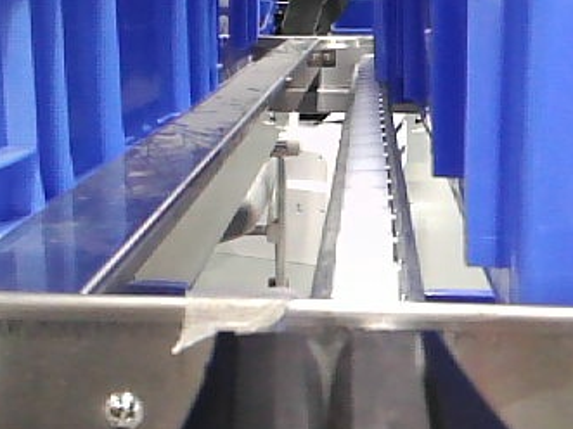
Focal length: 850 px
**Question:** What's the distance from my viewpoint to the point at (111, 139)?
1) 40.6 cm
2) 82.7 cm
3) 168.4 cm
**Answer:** 1

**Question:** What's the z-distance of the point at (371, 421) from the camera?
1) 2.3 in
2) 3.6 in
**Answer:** 2

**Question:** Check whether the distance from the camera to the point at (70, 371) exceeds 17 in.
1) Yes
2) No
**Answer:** 2

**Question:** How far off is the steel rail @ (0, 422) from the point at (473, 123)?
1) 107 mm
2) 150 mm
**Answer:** 2

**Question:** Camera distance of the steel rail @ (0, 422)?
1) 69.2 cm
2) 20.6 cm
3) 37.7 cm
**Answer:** 2

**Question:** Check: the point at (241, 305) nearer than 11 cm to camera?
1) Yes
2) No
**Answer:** 2

